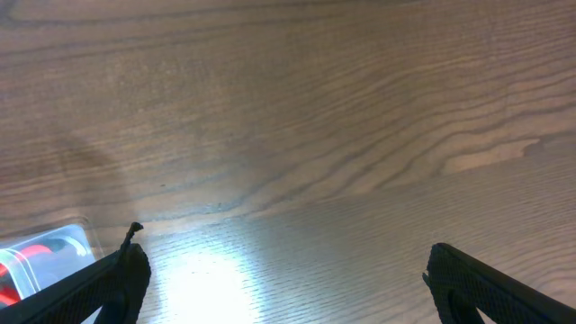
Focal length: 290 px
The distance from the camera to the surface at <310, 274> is 326 mm.
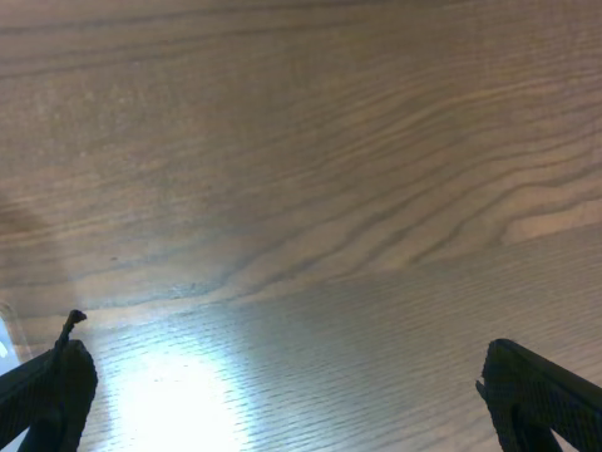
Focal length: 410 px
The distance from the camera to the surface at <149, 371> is 310 mm.
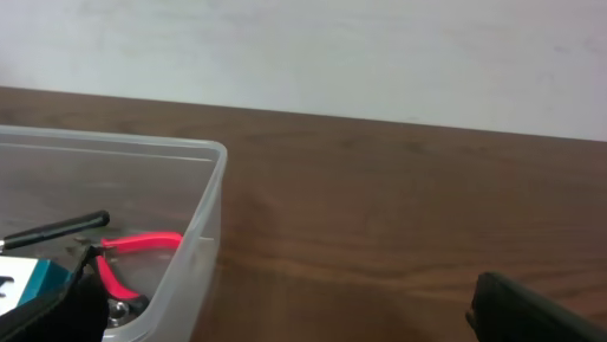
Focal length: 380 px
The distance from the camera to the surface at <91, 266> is 316 mm.
